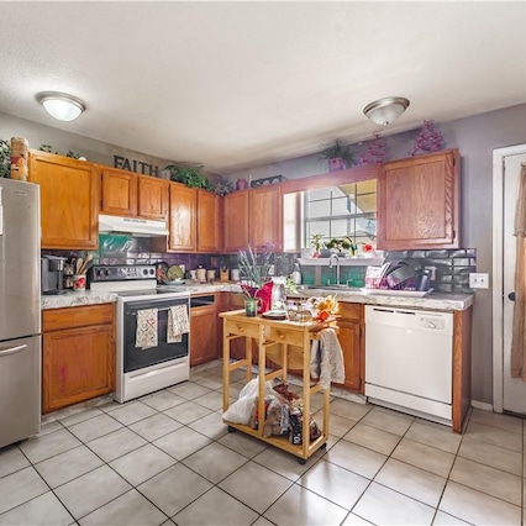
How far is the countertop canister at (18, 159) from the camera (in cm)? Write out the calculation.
Endpoints: (18, 137), (18, 180)
Physical span ≈ 32.7 cm
Span in pixels = 180 - 137 = 43 px
Focal length ≈ 320 px
Distance = focal length × physical span / span in pixels = 320 × 32.7 / 43 = 243.3 cm
